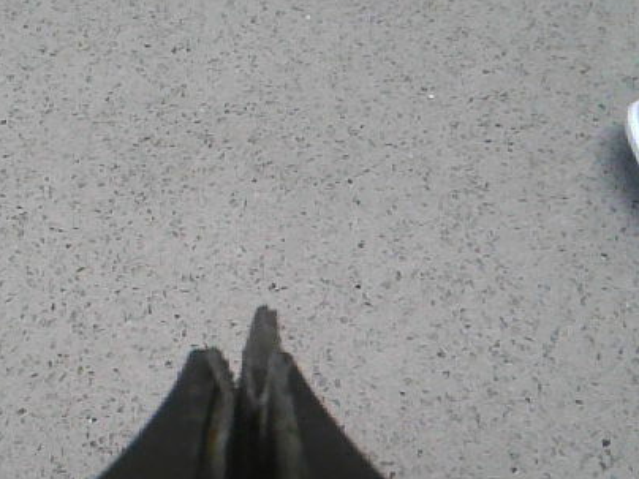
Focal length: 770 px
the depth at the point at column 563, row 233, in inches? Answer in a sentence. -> In this image, the depth of the point at column 563, row 233 is roughly 12.8 in.
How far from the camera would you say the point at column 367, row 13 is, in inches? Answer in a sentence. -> Relative to the camera, the point at column 367, row 13 sits at a depth of 15.6 in.
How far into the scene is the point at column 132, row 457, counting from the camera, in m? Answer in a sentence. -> The point at column 132, row 457 has a depth from the camera of 0.085 m.
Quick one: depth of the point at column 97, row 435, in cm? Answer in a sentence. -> The estimated depth of the point at column 97, row 435 from the camera is 26.7 cm.
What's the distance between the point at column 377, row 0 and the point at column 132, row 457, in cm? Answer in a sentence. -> The straight-line distance between the point at column 377, row 0 and the point at column 132, row 457 is 35.4 cm.
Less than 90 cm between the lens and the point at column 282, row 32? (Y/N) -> Y
